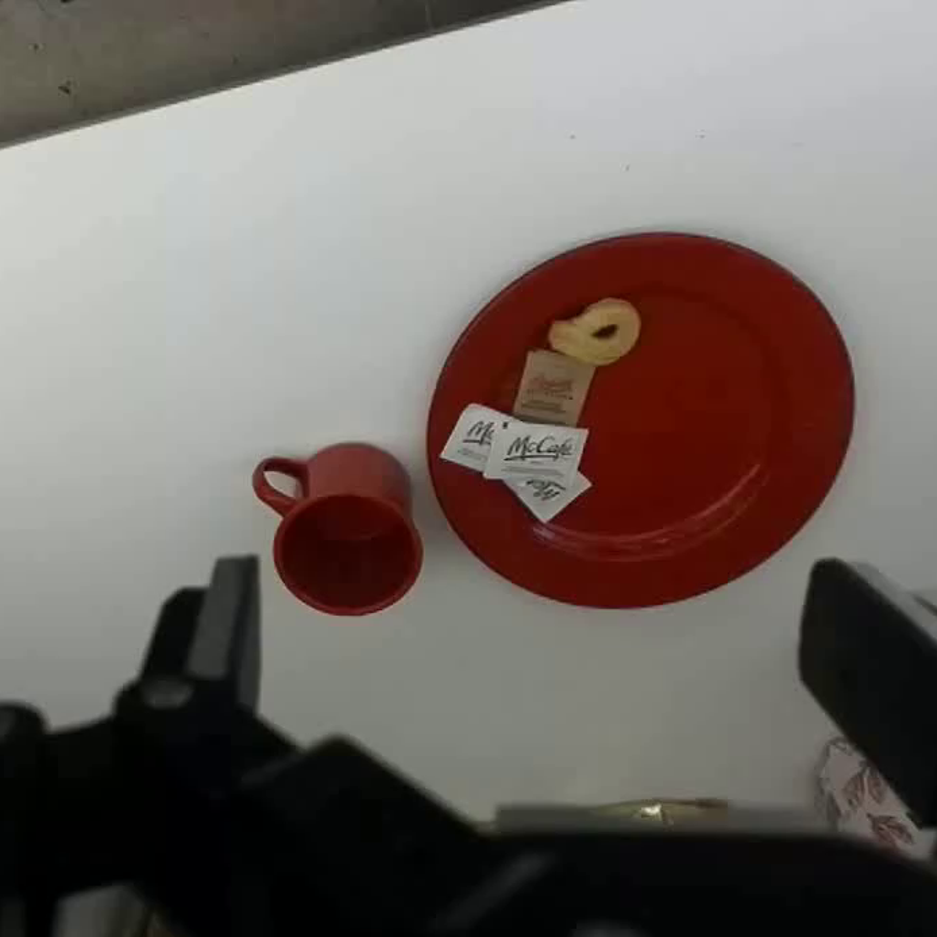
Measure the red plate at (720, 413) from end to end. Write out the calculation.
Real size: about 25.7 cm
Endpoints: (428, 420), (851, 420)
Size in pixels = 851 - 428 = 423 px
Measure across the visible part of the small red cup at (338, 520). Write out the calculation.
Real size: about 11.0 cm
Endpoints: (324, 448), (357, 615)
Size in pixels = sqrt((357 - 324)^2 + (615 - 448)^2) = 170 px
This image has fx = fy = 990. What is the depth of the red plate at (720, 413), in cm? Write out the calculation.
Distance from the camera = focal length * real size / size in pixels = 990 * 25.7 / 423 = 60.1 cm
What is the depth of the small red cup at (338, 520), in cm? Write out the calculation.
Distance from the camera = focal length * real size / size in pixels = 990 * 11.0 / 170 = 64.1 cm
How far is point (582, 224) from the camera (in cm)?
57.8
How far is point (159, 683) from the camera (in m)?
0.12
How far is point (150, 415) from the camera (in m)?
0.66
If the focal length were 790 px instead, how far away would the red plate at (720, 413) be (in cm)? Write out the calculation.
Distance from the camera = focal length * real size / size in pixels = 790 * 25.7 / 423 = 48.0 cm
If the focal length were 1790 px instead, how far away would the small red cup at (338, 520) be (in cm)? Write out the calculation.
Distance from the camera = focal length * real size / size in pixels = 1790 * 11.0 / 170 = 115.8 cm
